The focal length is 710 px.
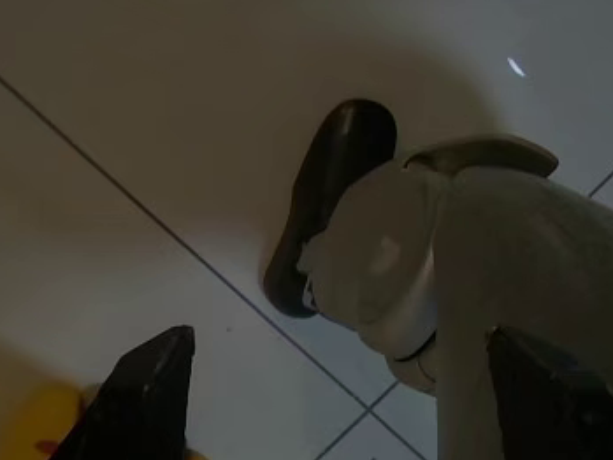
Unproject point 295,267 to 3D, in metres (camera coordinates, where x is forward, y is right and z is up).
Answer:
(0.569, -0.009, -0.031)

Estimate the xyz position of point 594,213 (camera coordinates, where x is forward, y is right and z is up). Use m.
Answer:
(0.188, 0.076, 0.004)

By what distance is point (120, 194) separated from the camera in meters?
0.55

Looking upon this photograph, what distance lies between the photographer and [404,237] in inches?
10.58

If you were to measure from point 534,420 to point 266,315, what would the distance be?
0.51 meters

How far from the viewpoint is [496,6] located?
57.2 centimetres

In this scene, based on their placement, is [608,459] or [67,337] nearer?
[608,459]

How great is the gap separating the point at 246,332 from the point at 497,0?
0.34 m

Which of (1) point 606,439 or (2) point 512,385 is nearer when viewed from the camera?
(1) point 606,439

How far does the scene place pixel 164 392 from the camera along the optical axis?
3.69 inches

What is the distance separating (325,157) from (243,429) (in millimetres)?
248

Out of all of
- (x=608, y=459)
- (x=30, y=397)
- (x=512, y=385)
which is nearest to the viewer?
(x=608, y=459)

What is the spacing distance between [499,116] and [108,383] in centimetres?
55.1

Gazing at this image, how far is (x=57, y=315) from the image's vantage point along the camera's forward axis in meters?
0.56

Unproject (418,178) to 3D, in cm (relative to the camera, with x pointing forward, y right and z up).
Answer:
(29.3, 4.6, 2.1)

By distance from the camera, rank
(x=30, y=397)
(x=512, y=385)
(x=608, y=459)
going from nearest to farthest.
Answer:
(x=608, y=459), (x=512, y=385), (x=30, y=397)

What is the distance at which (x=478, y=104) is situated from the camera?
58.9cm

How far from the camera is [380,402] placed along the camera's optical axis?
24.74 inches

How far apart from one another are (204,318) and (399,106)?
236 millimetres

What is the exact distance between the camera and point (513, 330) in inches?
4.41

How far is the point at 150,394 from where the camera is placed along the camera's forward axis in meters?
0.09

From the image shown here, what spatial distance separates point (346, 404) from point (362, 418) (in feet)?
0.07

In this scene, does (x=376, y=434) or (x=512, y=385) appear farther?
(x=376, y=434)
